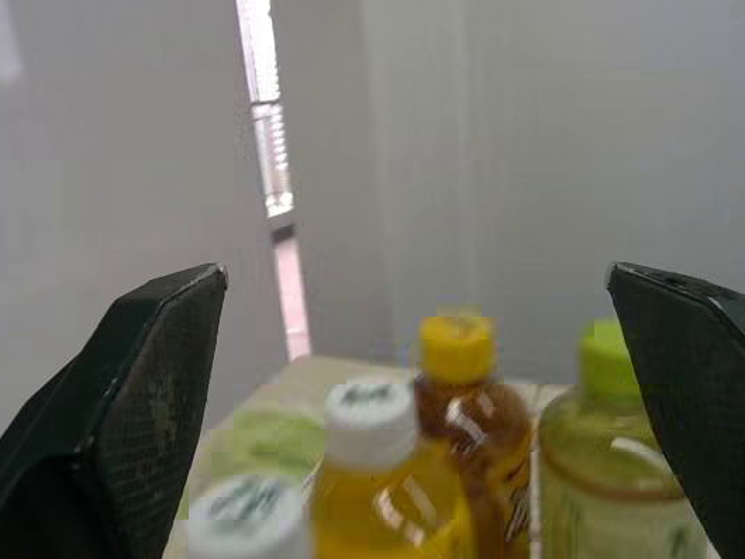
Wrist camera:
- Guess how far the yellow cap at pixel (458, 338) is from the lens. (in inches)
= 8.2
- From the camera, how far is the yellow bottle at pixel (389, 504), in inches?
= 6.9
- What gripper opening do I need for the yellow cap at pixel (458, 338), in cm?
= 2.7
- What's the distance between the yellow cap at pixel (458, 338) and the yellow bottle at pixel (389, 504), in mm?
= 64
